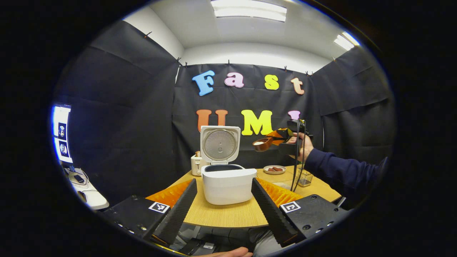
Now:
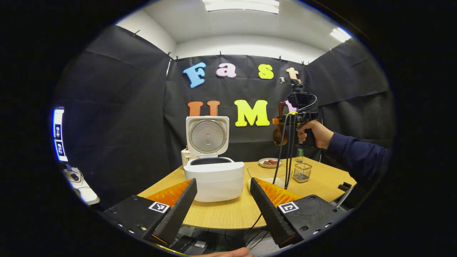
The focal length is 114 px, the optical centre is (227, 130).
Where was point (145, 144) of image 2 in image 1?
[154, 148]
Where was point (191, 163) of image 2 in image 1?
[205, 169]
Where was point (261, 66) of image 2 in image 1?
[267, 77]
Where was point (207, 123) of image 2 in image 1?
[220, 133]
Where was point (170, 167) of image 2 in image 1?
[177, 172]
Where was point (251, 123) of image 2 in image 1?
[256, 132]
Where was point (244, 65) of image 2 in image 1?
[251, 75]
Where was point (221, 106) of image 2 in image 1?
[229, 115]
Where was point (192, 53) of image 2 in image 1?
[200, 60]
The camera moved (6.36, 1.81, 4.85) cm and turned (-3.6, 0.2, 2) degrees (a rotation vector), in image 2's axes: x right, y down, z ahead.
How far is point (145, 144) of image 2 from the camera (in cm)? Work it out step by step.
Match in image 1: (154, 148)
Lens distortion: too large to triangulate
Depth by eye ≈ 76.7 cm
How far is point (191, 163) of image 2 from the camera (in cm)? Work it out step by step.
Match in image 1: (205, 169)
Lens distortion: too large to triangulate
Depth by eye ≈ 48.7 cm
